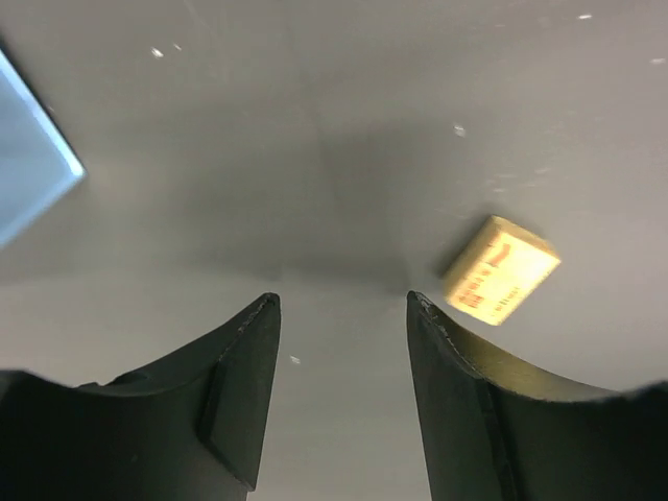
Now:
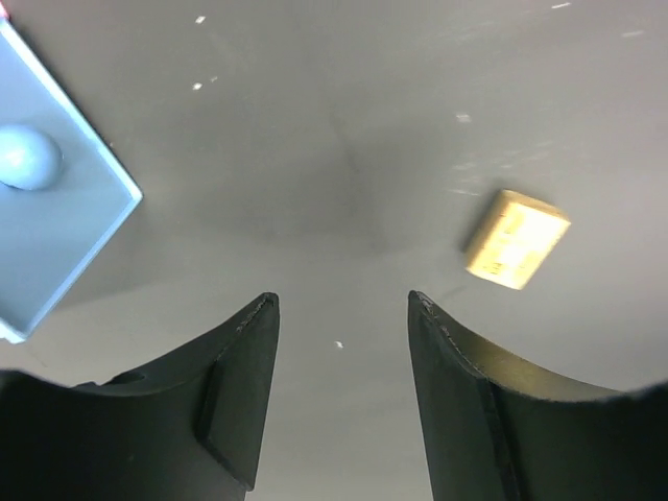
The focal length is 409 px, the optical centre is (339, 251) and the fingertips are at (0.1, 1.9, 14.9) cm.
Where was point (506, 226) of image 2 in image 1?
[491, 257]
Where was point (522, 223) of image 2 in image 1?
[508, 255]
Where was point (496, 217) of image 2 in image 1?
[481, 245]
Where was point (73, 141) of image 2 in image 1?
[3, 97]
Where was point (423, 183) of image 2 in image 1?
[404, 197]
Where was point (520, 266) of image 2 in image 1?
[500, 302]
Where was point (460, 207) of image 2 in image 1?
[443, 229]
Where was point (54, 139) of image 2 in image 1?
out of view
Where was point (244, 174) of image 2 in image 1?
[204, 163]
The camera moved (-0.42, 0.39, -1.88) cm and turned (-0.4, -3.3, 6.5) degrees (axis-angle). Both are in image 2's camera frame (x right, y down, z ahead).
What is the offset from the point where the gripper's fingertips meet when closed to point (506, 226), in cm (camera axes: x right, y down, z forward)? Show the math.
In image 1: (491, 257)
Lens distortion: small
Without the rotation = (491, 257) rotated by (0.4, 3.3, -6.5) degrees = (518, 235)
Parallax in x = 518 − 506 = 12 px
Pixels from centre = 518 − 339 = 179 px
Depth = (focal length × move right − pixels from centre × move ahead) ÷ parallax = (409 × (-0.42) − 179 × (-1.88)) ÷ 12 = (-171.78 − (-336.52)) ÷ 12 = 164.74 ÷ 12 = 13.7 cm
Right of the camera = (x − centre x) × depth ÷ focal length = (506 − 339) × 13.7 ÷ 409 = 5.6 cm
Down from the camera = (y − centre y) × depth ÷ focal length = (226 − 251) × 13.7 ÷ 409 = -0.8 cm
From the fingertips = (right, down, depth) − fingertips = (5.6, -0.8, 13.7) − (0.1, 1.9, 14.9) = (5.5, -2.7, -1.2) cm
Between the fingers? no
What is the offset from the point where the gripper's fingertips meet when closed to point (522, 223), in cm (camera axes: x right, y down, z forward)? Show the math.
In image 1: (508, 255)
Lens distortion: small
Without the rotation = (508, 255) rotated by (0.4, 3.3, -6.5) degrees = (535, 231)
Parallax in x = 535 − 522 = 13 px
Pixels from centre = 535 − 339 = 196 px
Depth = (focal length × move right − pixels from centre × move ahead) ÷ parallax = (409 × (-0.42) − 196 × (-1.88)) ÷ 13 = (-171.78 − (-368.48)) ÷ 13 = 196.7 ÷ 13 = 15.1 cm
Right of the camera = (x − centre x) × depth ÷ focal length = (522 − 339) × 15.1 ÷ 409 = 6.8 cm
Down from the camera = (y − centre y) × depth ÷ focal length = (223 − 251) × 15.1 ÷ 409 = -1.0 cm
From the fingertips = (right, down, depth) − fingertips = (6.8, -1.0, 15.1) − (0.1, 1.9, 14.9) = (6.7, -2.9, 0.2) cm
Between the fingers? no
